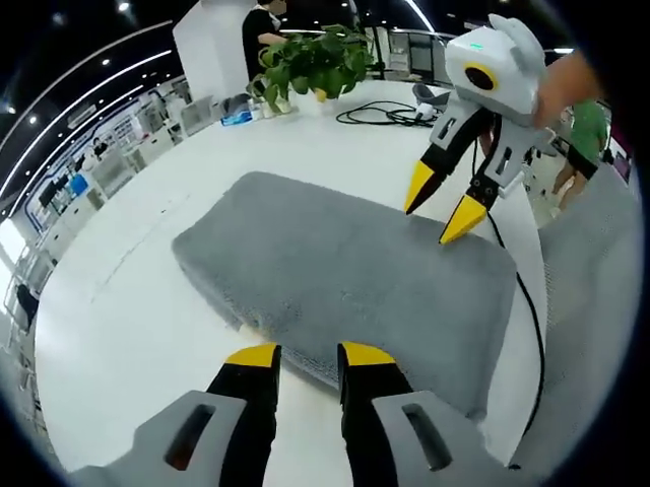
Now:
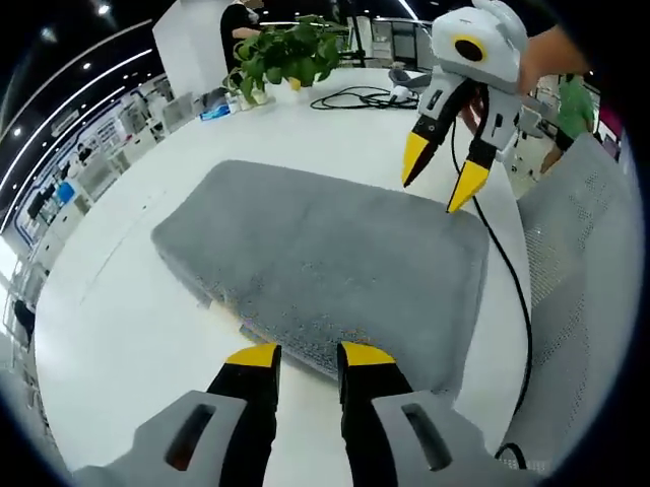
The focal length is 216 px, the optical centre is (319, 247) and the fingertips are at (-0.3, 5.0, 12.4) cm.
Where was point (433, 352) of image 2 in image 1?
[456, 377]
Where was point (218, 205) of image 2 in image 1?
[246, 219]
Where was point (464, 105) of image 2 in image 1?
[483, 131]
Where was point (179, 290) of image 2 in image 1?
[202, 307]
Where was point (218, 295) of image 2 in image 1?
[252, 320]
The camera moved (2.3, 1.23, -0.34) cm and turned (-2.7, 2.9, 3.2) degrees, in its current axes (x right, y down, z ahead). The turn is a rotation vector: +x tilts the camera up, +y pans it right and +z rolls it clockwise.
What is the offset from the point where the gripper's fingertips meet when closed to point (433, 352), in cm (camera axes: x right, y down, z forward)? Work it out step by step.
Match in image 1: (456, 377)
Lens distortion: too large to triangulate
Depth: about 11.1 cm
Right of the camera: about 7.3 cm
Down from the camera: about 6.7 cm
From the fingertips = (right, down, depth) - fingertips = (7.3, 6.7, 11.1) - (-0.3, 5.0, 12.4) = (7.6, 1.7, -1.3) cm
Would closing now pinch that exact spot? no
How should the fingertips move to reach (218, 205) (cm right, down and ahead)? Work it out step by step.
Match in image 1: (246, 219)
Lens distortion: too large to triangulate
Depth: about 24.4 cm
Right of the camera: about -12.4 cm
Down from the camera: about -5.2 cm
From the fingertips = (right, down, depth) - fingertips = (-12.4, -5.2, 24.4) - (-0.3, 5.0, 12.4) = (-12.1, -10.2, 12.0) cm
Would closing now pinch that exact spot? no
